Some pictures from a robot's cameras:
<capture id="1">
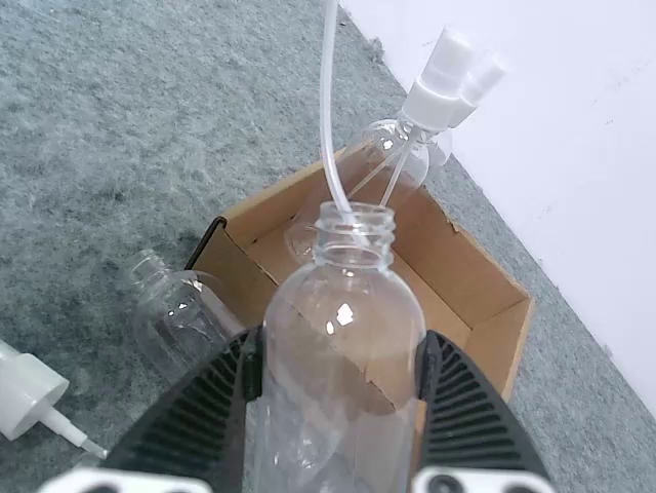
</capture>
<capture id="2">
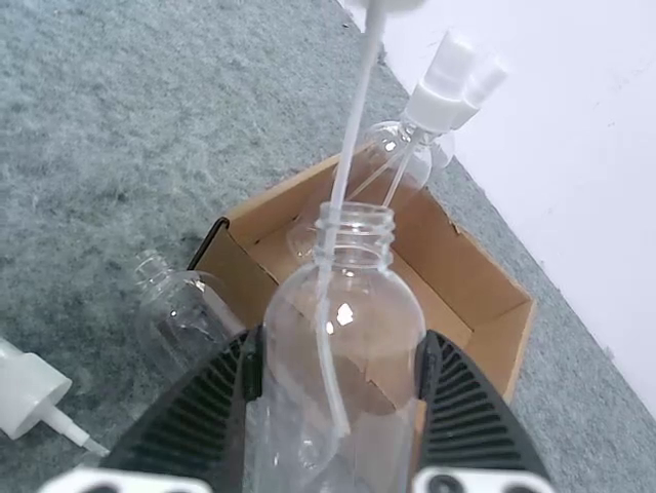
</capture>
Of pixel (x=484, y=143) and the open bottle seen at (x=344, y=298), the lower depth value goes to the open bottle seen at (x=344, y=298).
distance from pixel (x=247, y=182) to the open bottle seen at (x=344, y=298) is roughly 19.8 cm
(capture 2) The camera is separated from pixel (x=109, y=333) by 19.7 cm.
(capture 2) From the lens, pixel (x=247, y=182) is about 30.4 cm away.
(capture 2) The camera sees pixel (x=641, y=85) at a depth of 36.9 cm.
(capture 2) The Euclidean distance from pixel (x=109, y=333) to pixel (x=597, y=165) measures 40.2 cm.
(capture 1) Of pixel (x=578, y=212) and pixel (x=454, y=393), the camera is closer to pixel (x=454, y=393).
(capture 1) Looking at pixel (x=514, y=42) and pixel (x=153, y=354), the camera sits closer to pixel (x=153, y=354).
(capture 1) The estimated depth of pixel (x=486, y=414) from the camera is 9.4 cm.
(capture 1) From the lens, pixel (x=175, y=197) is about 26.6 cm away.
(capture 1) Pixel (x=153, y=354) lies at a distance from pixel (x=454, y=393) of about 14.3 cm.
